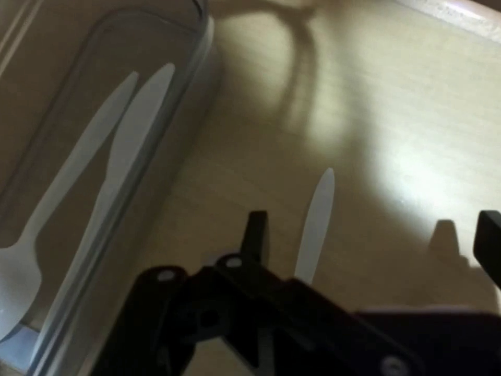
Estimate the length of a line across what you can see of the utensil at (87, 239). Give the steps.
True size ≈ 14.0 cm
Opposite edges: (42, 346), (159, 70)
Apparent size = √((159 - 42)² + (346 - 70)²) = 300 px
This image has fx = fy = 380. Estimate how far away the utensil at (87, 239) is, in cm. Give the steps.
Depth = focal length · true size / apparent size = 380 · 14.0 / 300 = 17.7 cm
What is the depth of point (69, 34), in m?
0.20
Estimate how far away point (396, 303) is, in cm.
19.0
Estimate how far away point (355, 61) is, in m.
0.20
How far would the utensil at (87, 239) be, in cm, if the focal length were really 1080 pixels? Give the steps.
Depth = focal length · true size / apparent size = 1080 · 14.0 / 300 = 50.4 cm
